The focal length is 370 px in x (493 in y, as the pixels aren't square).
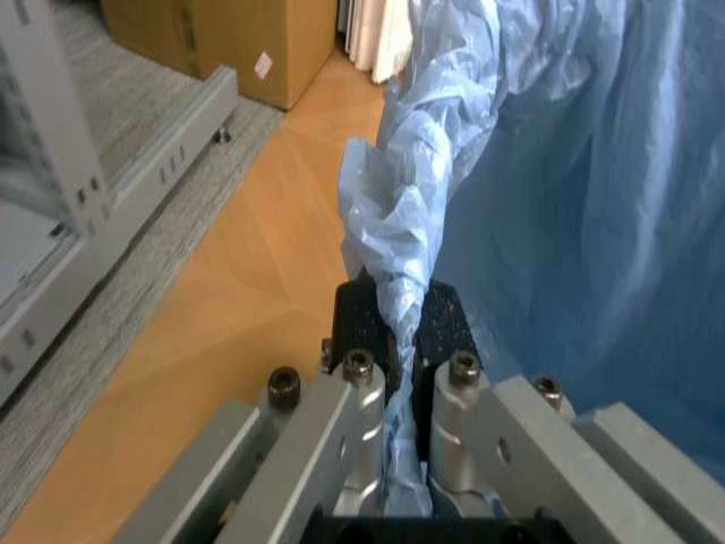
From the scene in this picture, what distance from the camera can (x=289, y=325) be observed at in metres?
0.575

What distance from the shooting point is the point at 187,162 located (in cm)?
67.3

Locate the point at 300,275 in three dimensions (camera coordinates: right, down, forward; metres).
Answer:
(-0.102, 0.003, 0.631)

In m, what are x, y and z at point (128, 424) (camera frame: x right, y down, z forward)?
(-0.292, 0.142, 0.457)

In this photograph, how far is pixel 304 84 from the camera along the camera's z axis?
0.940 meters

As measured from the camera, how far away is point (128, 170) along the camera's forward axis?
0.560m

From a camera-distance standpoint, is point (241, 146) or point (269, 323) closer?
point (269, 323)

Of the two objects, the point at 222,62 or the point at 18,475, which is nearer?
the point at 18,475

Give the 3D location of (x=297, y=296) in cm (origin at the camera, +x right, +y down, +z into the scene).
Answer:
(-10.4, 2.8, 60.8)

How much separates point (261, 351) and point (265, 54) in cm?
54.3

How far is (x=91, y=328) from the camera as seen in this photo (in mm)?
515

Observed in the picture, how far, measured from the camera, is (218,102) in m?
0.739

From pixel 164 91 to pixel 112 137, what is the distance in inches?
6.82

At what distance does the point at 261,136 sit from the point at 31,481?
1.974ft

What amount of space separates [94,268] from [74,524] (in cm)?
24.4

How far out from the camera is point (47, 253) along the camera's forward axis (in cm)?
45.2

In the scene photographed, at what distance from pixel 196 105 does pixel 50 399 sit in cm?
43.1

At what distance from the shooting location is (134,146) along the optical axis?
2.413ft

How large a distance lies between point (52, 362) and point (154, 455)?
0.177 meters

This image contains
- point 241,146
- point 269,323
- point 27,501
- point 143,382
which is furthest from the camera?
point 241,146

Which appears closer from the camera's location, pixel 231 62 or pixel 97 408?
pixel 97 408

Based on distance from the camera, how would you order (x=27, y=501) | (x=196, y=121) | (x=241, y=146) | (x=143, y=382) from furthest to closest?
(x=241, y=146) → (x=196, y=121) → (x=143, y=382) → (x=27, y=501)

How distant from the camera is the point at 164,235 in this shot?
0.629 metres
